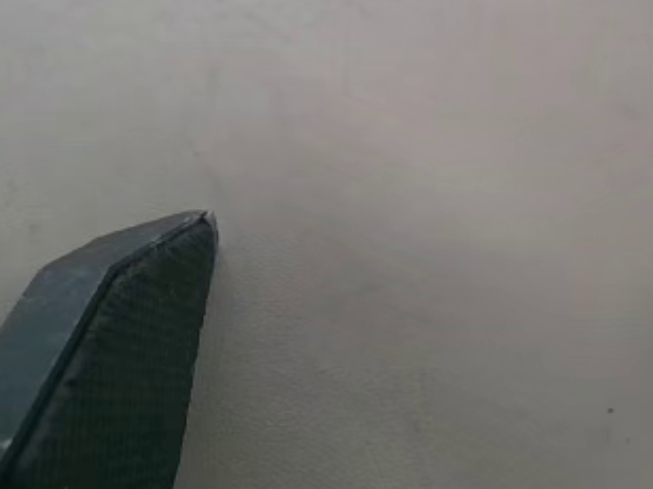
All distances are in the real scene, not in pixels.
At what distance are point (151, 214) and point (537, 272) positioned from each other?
0.05 metres

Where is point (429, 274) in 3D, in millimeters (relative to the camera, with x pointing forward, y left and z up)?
(105, -13, -4)

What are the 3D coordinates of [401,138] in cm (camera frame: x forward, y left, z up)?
(11.4, -1.0, 1.5)

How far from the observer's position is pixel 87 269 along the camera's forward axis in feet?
0.26

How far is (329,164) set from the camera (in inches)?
4.42

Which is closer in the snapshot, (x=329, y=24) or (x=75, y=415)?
(x=75, y=415)

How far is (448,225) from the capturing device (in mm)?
108

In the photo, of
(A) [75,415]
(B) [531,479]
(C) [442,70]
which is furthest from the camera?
(C) [442,70]

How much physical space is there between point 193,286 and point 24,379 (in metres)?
0.03

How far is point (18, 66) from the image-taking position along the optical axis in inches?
4.62

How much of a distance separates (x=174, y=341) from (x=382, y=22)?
6.1 centimetres

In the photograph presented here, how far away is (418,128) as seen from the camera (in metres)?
0.12

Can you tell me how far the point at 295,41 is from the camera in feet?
0.40

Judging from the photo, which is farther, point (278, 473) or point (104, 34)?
point (104, 34)

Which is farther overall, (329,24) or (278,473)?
(329,24)

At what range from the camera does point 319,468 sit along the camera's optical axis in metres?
0.10

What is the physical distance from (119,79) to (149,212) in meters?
0.02

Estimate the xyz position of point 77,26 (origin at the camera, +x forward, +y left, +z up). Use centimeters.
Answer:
(12.0, 3.4, 3.1)

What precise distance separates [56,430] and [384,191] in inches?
2.24

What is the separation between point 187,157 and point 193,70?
0.01m

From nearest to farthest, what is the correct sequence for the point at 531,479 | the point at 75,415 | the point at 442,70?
the point at 75,415 < the point at 531,479 < the point at 442,70

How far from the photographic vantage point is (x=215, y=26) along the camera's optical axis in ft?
0.40

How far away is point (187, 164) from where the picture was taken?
0.11 m
